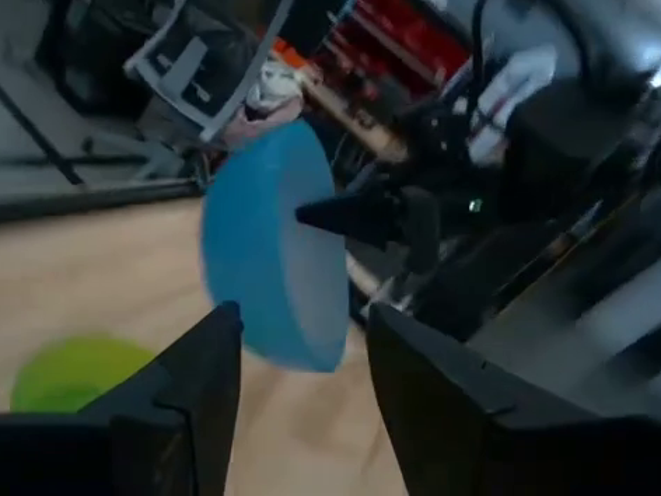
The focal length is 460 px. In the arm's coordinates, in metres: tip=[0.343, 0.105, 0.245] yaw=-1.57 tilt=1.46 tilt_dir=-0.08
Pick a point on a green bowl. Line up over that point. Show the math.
Green bowl: at (81, 364)
Spot straight below the gripper: below the picture
Gap right in the picture ≈ -0.028 m
Gap up in the picture ≈ 0.161 m
Picture right, in the arm's axes = (cos(yaw), sin(yaw)) = (cos(-1.57), sin(-1.57)) = (0.001, -1.000)
Picture up, in the arm's axes = (-sin(yaw), cos(yaw)) = (1.000, 0.001)
Move = gap right · picture right + gap up · picture up = -0.028 · (0.001, -1.000) + 0.161 · (1.000, 0.001) = (0.161, 0.028) m
Goal = tip + move = (0.343, 0.105) + (0.161, 0.028) = (0.504, 0.133) m
Distance to move = √(0.161² + 0.028²) = 0.163 m
Lined up before the move (within 0.02 m)? 0.163 ≥ 0.02, so no
